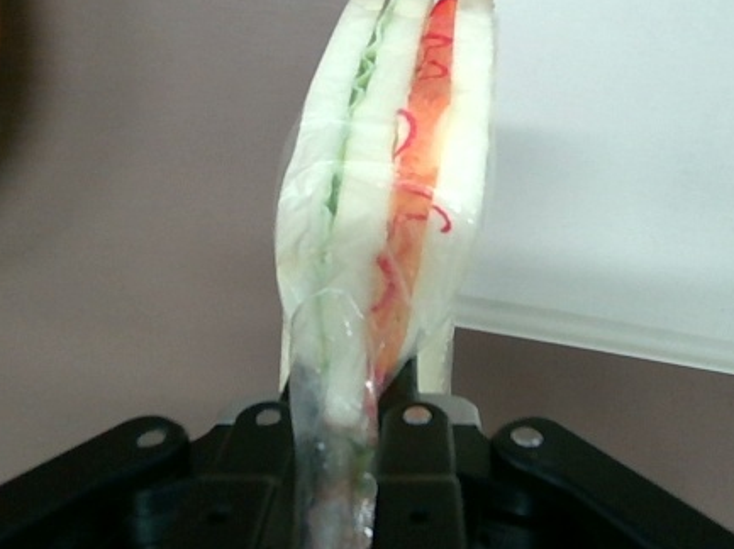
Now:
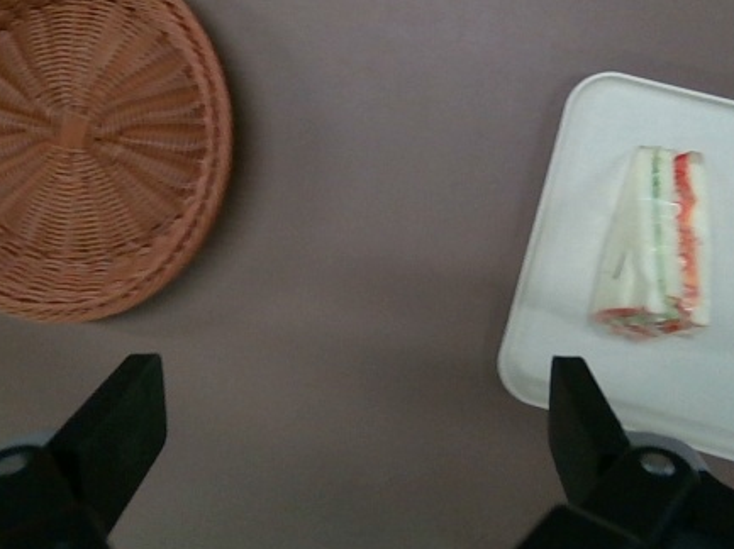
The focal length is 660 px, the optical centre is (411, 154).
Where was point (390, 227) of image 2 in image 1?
[226, 117]
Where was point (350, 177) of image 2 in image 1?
[168, 56]
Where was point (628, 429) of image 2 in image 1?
[535, 339]
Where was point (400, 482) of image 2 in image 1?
hidden
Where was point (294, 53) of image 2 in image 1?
out of view
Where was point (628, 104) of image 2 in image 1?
out of view
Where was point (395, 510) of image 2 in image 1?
hidden
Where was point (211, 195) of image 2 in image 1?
out of view
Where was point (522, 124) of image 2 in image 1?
out of view
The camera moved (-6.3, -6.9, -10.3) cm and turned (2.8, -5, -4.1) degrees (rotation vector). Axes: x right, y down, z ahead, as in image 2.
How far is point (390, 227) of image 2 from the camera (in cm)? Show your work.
Same point in image 1: (226, 117)
Lens distortion: small
Corrected for the turn = (226, 117) rotated by (-2.8, 5, 4.1) degrees = (289, 139)
Parallax in x = 289 - 390 = -101 px
Pixels from centre = 289 - 411 = -122 px
Depth = (focal length * move right - pixels from centre * move ahead) / parallax = (660 * (-6.3) - (-122) * (-10.3)) / (-101) = (-4158 - 1256.6) / (-101) = -5414.6 / (-101) = 53.6 cm
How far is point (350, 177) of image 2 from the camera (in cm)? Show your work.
Same point in image 1: (168, 56)
Lens distortion: small
Corrected for the turn = (168, 56) rotated by (-2.8, 5, 4.1) degrees = (239, 76)
Parallax in x = 239 - 350 = -111 px
Pixels from centre = 239 - 411 = -172 px
Depth = (focal length * move right - pixels from centre * move ahead) / parallax = (660 * (-6.3) - (-172) * (-10.3)) / (-111) = (-4158 - 1771.6) / (-111) = -5929.6 / (-111) = 53.4 cm
